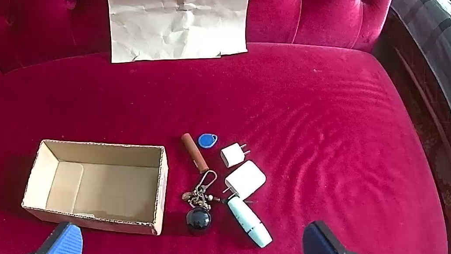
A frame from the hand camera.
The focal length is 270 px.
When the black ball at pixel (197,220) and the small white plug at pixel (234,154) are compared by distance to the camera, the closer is the black ball.
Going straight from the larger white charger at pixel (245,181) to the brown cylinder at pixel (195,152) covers 3.8 in.
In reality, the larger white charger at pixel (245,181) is 2.2 in wide.
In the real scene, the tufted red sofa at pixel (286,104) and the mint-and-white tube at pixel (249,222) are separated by 9.9 in, point to point.
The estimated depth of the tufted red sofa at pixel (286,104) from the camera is 19.7 in.
